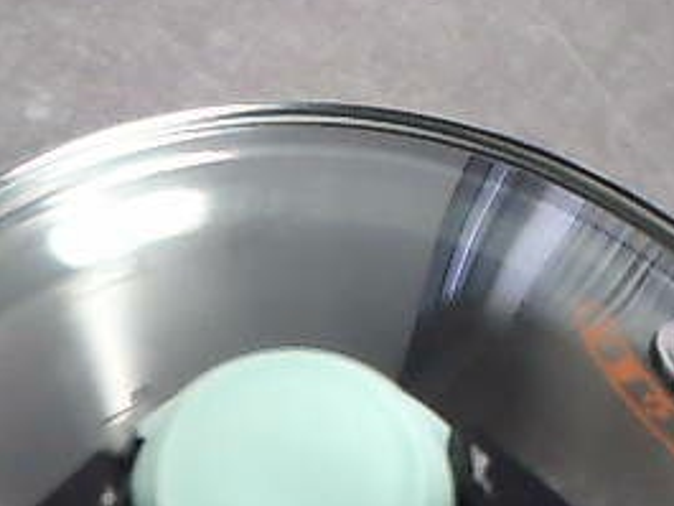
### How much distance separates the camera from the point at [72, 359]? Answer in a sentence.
The range from the camera to the point at [72, 359] is 17.2 cm.

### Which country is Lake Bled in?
Slovenia

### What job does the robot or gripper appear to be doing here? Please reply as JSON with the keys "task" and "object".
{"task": "handling a lid by its knob", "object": "clear round lid"}

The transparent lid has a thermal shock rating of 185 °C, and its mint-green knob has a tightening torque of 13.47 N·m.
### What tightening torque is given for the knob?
The knob's tightening torque is 13.47 N·m.

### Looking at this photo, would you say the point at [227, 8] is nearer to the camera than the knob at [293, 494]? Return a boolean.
false

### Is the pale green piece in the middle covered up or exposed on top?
Exposed on top

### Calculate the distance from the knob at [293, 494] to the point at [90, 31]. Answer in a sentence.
Going straight from the knob at [293, 494] to the point at [90, 31] covers 30.2 cm.

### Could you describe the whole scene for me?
A shiny, see-through round lid fills most of the view, with a pale mint-green piece at its centre and dark shapes on either side of that piece. Bright reflections run across the lid, and there is some orange marking towards the right. Behind it is a mottled grey surface.

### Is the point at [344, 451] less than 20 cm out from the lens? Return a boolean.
true

